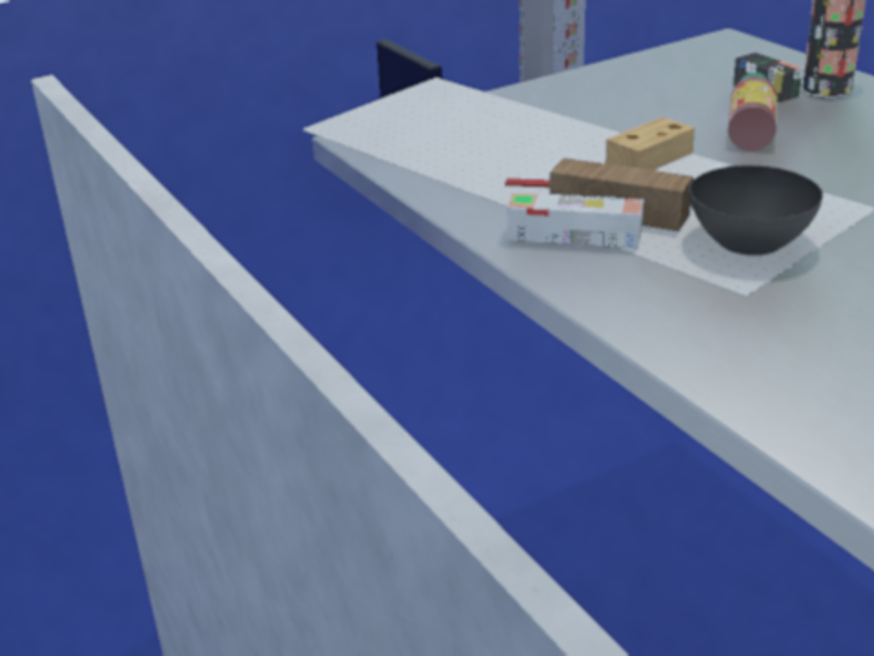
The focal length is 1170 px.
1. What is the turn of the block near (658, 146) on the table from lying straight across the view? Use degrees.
Roughly 39 deg.
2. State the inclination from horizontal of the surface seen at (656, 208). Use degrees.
Roughly 90 deg.
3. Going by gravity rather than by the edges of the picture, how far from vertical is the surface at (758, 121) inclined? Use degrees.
Roughly 1 deg.
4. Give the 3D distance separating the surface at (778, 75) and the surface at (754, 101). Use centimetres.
Roughly 13 cm.
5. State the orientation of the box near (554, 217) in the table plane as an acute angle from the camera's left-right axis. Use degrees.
Roughly 13 deg.
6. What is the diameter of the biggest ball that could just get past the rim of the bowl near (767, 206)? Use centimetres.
Roughly 11 cm.
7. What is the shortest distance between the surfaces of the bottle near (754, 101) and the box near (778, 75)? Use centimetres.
Roughly 2 cm.
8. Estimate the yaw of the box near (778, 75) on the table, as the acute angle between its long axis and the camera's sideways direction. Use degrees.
Roughly 58 deg.
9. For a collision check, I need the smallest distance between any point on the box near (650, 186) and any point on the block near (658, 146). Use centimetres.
Roughly 6 cm.
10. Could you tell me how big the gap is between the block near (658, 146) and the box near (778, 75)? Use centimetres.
Roughly 17 cm.
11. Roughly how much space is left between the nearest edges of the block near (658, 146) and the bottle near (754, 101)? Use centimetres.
Roughly 4 cm.
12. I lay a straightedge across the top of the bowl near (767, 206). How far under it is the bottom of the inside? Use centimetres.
Roughly 5 cm.
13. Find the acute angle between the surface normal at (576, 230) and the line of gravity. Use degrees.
Roughly 90 deg.
